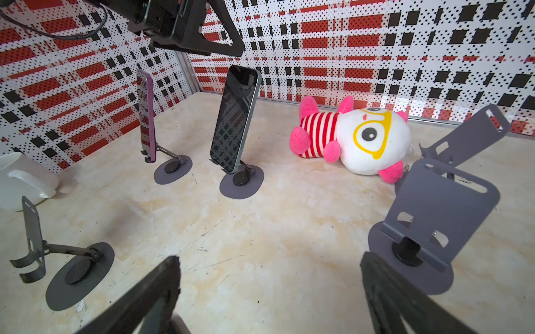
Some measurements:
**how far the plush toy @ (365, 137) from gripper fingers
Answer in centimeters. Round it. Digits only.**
25

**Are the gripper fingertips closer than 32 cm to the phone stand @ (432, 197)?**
Yes.

